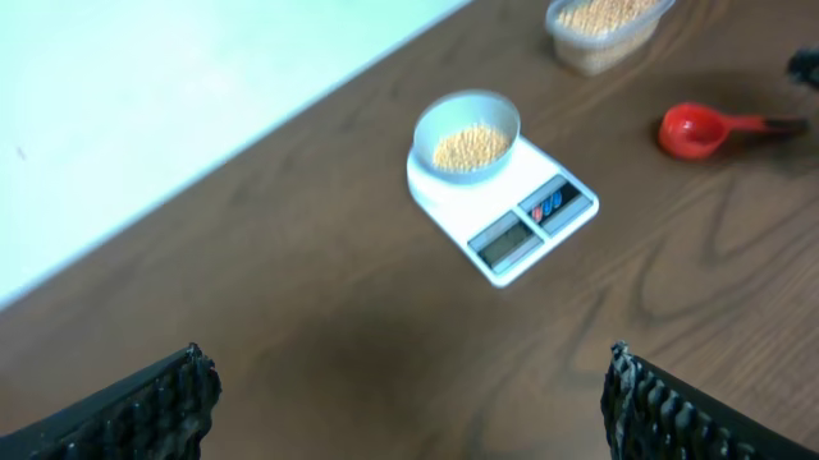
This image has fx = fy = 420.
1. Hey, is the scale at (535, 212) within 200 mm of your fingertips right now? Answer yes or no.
No
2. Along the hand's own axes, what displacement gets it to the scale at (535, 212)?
137 mm right, 116 mm down and 357 mm forward
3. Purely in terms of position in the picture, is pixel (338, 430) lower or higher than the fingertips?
Lower
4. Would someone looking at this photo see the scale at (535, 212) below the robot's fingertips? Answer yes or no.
No
